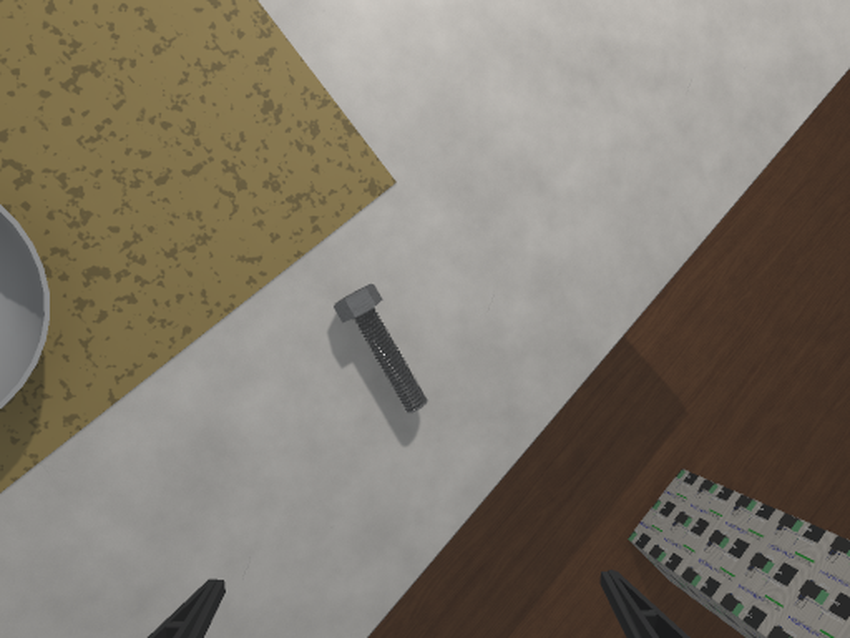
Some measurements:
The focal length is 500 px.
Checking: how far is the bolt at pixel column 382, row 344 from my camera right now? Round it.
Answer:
About 0.38 m
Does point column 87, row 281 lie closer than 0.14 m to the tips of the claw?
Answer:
No
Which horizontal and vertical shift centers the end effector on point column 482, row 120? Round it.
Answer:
Right by 0.06 m; up by 0.17 m
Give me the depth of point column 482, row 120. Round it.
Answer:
About 0.42 m
